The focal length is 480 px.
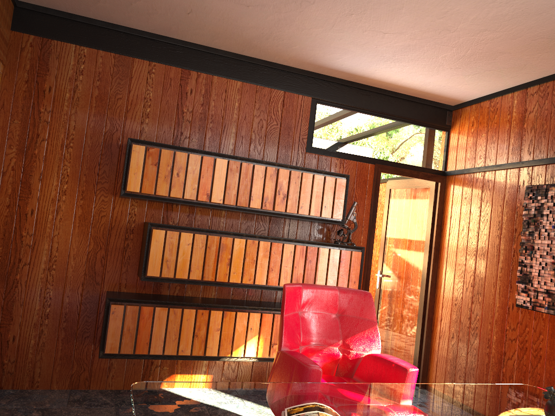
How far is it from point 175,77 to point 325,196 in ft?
4.70

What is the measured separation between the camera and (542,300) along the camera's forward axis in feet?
10.5

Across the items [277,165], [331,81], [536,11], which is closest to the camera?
[536,11]

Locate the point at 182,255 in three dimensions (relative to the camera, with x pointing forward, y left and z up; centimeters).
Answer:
(326, 65, -32)

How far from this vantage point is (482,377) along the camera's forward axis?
3.68m

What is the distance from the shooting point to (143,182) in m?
3.18

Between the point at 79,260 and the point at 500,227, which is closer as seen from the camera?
the point at 79,260

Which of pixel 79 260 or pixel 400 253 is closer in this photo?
pixel 79 260

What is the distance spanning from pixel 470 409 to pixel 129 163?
2425 millimetres

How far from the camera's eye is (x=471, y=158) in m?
4.10

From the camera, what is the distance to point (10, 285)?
126 inches

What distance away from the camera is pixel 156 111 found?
3.53 m

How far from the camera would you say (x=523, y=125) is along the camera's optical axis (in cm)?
363

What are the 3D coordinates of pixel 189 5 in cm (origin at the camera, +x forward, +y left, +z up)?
(299, 55, 126)

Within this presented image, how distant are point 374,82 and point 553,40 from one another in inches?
55.1

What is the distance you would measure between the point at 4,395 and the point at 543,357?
11.6 feet

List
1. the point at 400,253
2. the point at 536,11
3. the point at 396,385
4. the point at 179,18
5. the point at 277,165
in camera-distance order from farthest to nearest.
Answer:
the point at 400,253 > the point at 277,165 > the point at 179,18 > the point at 536,11 > the point at 396,385

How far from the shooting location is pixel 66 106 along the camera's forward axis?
3325mm

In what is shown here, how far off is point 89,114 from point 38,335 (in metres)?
1.55

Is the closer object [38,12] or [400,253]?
[38,12]

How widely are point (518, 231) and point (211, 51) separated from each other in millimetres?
2657

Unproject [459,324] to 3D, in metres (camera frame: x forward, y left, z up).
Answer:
(3.99, -1.51, -0.97)

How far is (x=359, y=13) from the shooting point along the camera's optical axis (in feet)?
9.33
